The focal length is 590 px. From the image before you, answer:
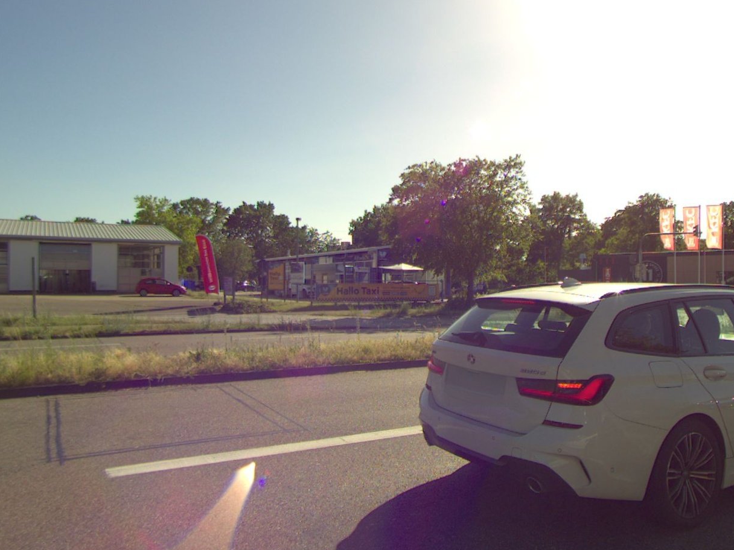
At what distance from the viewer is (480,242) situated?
103ft

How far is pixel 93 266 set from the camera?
52.6 m

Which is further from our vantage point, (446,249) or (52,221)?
(52,221)

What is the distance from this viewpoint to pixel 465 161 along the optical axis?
31.6 metres

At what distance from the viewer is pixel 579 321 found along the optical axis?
3.52 meters

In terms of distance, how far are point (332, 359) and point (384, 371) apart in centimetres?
96

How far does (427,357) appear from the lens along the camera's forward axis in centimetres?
435

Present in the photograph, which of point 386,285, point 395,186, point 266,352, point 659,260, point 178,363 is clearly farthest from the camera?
point 659,260

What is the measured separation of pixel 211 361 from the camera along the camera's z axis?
8.72 m

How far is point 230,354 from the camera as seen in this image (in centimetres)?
908

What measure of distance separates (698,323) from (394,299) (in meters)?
31.9

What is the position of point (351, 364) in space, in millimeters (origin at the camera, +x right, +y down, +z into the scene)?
(-248, 1379, 9524)

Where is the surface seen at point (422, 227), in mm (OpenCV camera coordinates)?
(2903, -2345, 30571)

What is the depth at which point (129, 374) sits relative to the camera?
798cm

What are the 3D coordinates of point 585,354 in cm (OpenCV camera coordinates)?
(126, 44, 339)

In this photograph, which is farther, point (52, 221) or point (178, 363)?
point (52, 221)

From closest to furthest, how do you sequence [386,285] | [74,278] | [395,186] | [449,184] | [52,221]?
[449,184] → [395,186] → [386,285] → [74,278] → [52,221]

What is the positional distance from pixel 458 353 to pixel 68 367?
6.05m

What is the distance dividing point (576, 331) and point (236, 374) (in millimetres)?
6172

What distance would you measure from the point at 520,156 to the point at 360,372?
2679 centimetres

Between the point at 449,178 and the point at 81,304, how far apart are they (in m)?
19.9

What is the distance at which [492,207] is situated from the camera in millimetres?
31667

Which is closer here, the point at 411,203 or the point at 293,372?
the point at 293,372
